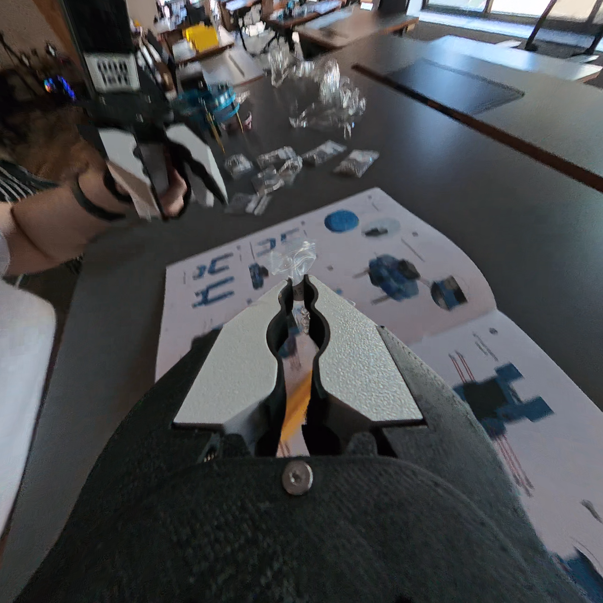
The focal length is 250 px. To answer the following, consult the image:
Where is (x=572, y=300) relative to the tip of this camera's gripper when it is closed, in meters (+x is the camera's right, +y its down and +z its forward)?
(0.216, 0.012, 0.047)

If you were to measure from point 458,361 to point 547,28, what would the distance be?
9.531ft

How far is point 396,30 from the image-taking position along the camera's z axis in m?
2.191

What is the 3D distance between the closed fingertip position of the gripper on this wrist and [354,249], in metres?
0.128

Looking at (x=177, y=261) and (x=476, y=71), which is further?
(x=476, y=71)

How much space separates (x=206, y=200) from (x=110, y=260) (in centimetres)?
19.6

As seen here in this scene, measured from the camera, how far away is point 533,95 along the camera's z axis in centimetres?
37.6

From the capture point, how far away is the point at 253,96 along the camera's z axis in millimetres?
606

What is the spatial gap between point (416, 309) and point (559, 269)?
0.131 meters

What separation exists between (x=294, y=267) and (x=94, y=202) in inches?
10.88

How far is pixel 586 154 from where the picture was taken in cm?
28.7

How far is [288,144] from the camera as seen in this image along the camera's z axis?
0.440 metres

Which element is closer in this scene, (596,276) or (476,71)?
(596,276)

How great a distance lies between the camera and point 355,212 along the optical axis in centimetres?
30.5

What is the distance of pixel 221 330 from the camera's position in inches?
3.75

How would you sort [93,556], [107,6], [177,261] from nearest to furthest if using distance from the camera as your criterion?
1. [93,556]
2. [107,6]
3. [177,261]

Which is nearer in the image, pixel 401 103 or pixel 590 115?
pixel 590 115

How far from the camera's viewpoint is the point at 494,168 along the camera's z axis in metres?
0.303

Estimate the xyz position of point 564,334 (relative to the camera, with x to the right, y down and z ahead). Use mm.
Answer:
(194, 25, 187)

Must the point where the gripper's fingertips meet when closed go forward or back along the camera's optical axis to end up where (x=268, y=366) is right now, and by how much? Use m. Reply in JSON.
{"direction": "back", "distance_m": 0.073}

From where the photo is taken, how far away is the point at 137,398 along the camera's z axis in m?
0.226

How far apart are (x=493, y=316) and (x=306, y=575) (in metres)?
0.229

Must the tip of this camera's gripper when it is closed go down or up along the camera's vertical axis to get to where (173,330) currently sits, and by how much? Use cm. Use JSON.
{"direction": "down", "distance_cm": 4.2}

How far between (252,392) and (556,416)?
204 millimetres

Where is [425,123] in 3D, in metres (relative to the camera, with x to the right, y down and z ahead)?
(0.191, -0.273, 0.389)

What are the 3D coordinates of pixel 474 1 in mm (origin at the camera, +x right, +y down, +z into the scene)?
(2145, -3726, 3144)

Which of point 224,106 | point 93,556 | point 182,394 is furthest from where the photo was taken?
point 224,106
